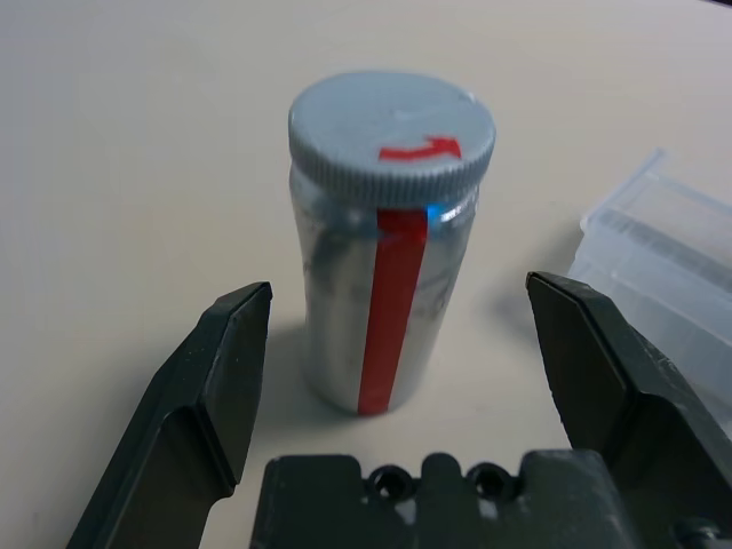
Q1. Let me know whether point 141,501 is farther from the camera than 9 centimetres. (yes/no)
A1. no

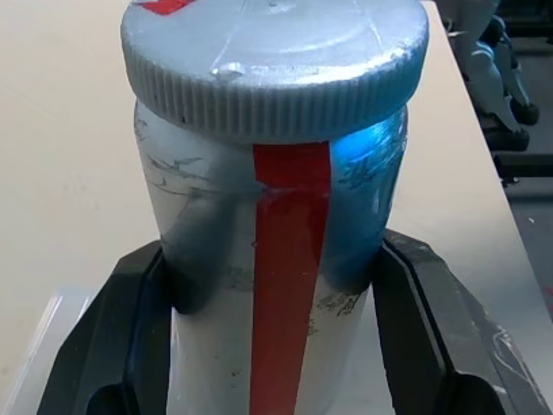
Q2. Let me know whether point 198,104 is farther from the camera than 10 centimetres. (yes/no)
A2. no

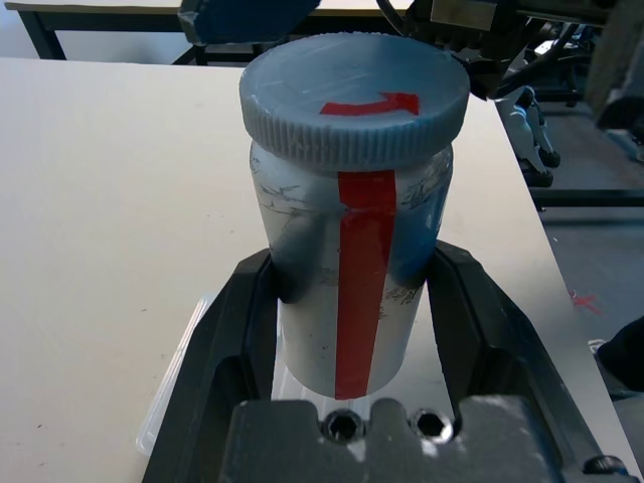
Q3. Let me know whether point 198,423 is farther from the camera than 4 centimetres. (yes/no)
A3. yes

